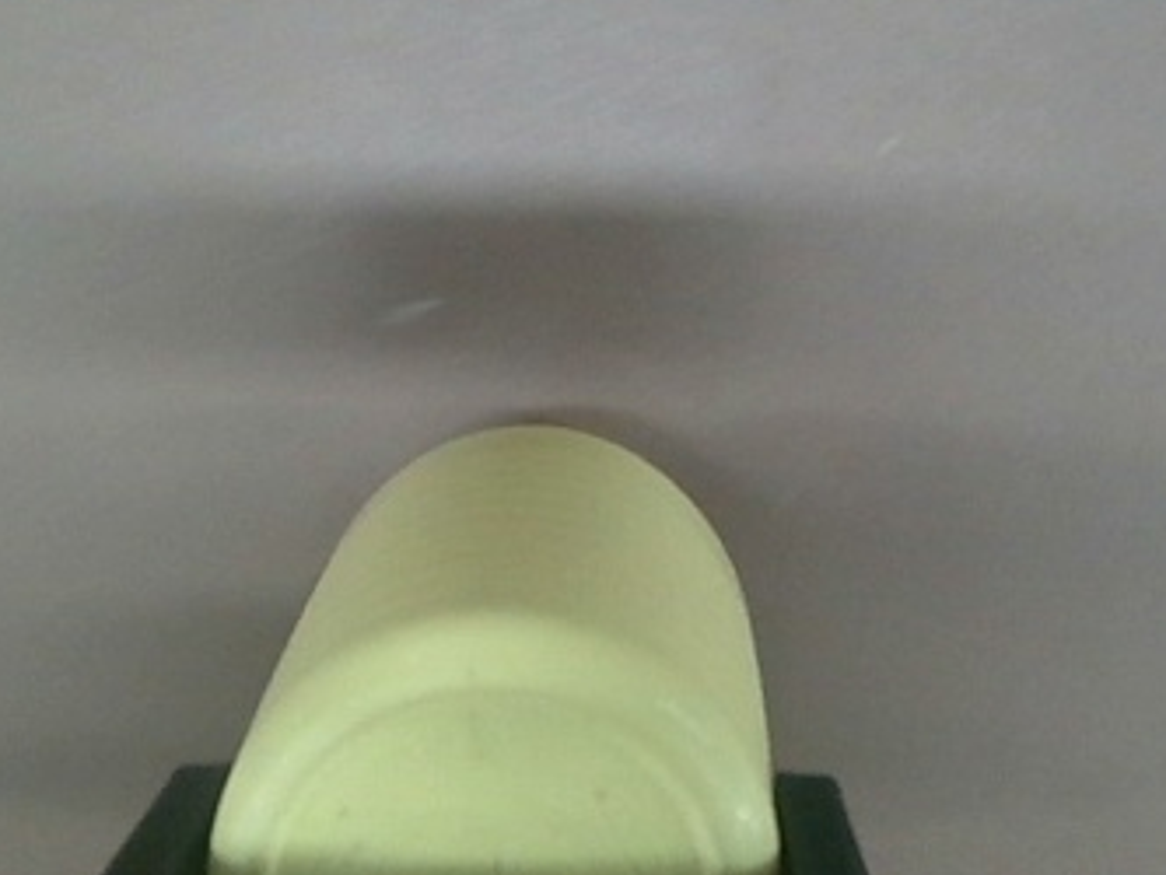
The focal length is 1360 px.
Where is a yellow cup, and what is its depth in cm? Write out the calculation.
Pixel: (498, 813)
Opposite edges: (222, 803), (768, 803)
Apparent size = 768 - 222 = 546 px
Physical size: about 5.6 cm
Depth = focal length * physical size / apparent size = 1360 * 5.6 / 546 = 13.9 cm
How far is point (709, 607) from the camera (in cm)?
17.4
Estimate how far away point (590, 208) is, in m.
0.245
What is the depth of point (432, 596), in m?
0.148
